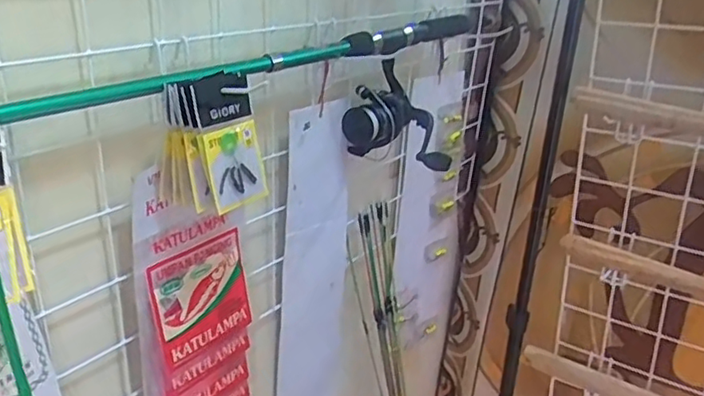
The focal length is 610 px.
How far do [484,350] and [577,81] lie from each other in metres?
0.52

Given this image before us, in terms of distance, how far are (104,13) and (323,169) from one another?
26.9 cm

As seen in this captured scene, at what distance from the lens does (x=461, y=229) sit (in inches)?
38.90

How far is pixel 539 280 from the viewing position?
0.88m

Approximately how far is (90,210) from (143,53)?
0.404 ft

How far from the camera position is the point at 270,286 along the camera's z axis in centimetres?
64.6

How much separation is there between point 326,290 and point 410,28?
1.002 feet

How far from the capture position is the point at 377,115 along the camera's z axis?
63.5cm

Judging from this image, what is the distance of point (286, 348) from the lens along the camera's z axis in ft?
2.27

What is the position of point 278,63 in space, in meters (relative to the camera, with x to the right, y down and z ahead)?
(-0.063, -0.115, 0.525)

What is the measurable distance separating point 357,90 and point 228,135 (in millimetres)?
216

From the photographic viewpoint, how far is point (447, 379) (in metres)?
1.10

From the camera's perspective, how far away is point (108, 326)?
0.50 m

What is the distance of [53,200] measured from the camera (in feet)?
1.42

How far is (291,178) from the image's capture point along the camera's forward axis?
61.2 centimetres

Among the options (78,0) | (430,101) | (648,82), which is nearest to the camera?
(78,0)

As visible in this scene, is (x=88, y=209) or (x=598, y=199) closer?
(x=88, y=209)

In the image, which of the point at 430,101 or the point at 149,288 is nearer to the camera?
the point at 149,288

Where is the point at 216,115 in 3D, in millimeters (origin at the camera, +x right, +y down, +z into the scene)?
(-97, -59, 440)

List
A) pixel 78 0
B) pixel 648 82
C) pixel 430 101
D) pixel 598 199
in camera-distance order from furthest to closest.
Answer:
1. pixel 598 199
2. pixel 430 101
3. pixel 648 82
4. pixel 78 0

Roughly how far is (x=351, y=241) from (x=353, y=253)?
16 mm

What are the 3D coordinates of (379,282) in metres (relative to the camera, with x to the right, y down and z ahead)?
(0.035, 0.107, 0.777)
